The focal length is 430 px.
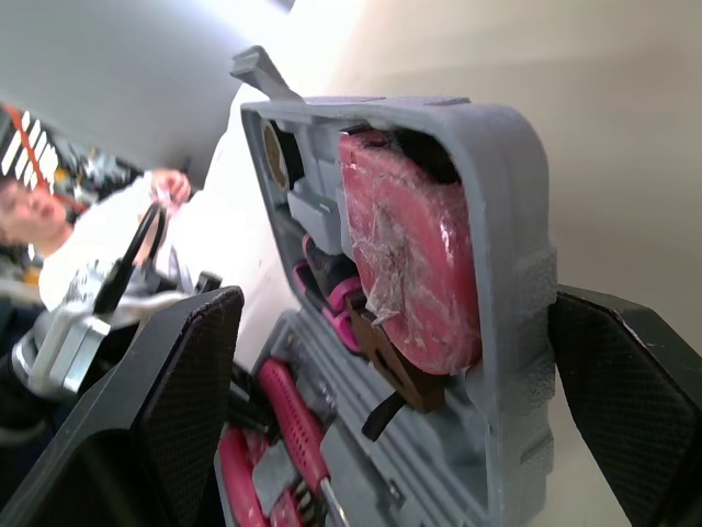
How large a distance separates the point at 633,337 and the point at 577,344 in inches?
0.60

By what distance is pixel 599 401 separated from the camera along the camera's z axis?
0.247ft

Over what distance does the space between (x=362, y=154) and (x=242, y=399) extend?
0.210m

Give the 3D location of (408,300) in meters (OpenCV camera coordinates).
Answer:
(0.014, 0.008, 0.104)

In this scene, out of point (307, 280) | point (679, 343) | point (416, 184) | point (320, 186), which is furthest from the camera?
point (307, 280)

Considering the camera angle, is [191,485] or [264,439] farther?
[264,439]

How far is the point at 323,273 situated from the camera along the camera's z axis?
183 millimetres

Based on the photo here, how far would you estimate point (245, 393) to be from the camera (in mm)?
275

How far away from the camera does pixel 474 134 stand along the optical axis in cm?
7.1

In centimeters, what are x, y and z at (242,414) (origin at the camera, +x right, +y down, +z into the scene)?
(-6.7, 9.1, 26.4)

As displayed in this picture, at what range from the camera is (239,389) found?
0.275 m

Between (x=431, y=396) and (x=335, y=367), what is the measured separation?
0.322ft

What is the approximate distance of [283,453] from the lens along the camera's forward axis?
9.64 inches

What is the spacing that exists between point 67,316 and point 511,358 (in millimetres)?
240

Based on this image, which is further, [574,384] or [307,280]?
[307,280]

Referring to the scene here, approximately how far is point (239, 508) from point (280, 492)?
0.035 m

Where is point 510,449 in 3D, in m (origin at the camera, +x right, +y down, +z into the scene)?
(0.036, 0.042, 0.097)

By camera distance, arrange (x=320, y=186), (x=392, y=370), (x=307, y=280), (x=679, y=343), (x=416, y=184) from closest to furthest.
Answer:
(x=679, y=343)
(x=416, y=184)
(x=392, y=370)
(x=320, y=186)
(x=307, y=280)

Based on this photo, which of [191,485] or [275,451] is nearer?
[191,485]

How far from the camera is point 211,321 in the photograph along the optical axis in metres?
0.081

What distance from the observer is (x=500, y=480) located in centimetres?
10.1

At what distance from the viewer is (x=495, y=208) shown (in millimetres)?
72
